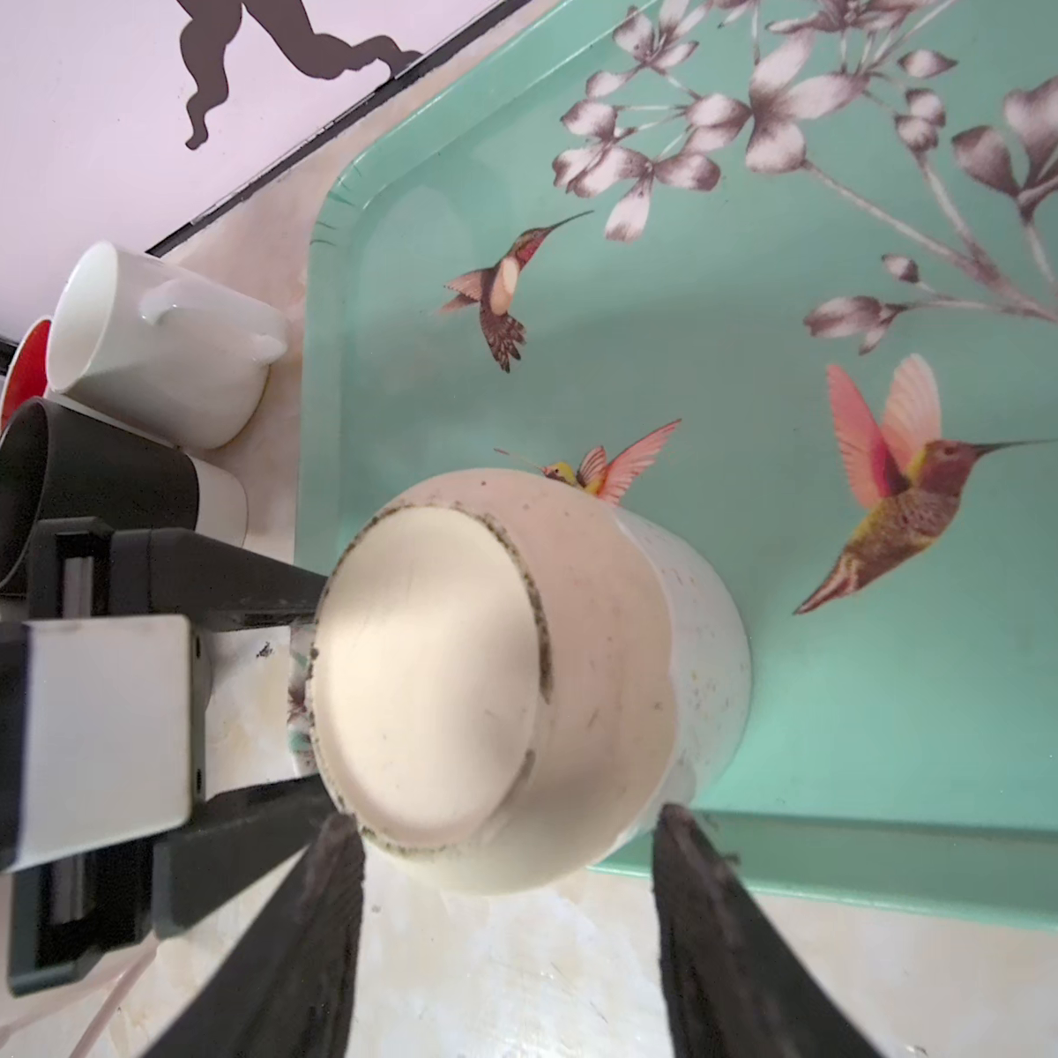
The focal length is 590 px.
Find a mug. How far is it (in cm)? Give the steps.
Pixel: (166, 346)
Edges: (132, 424), (193, 274)
Size in pixels = sqrt((193 - 132)^2 + (424 - 274)^2) = 162 px
True size: about 8.0 cm
Distance = focal length * true size / size in pixels = 590 * 8.0 / 162 = 29.1 cm
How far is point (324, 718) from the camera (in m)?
0.14
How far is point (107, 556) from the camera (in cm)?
16.1
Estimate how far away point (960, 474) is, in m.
0.15
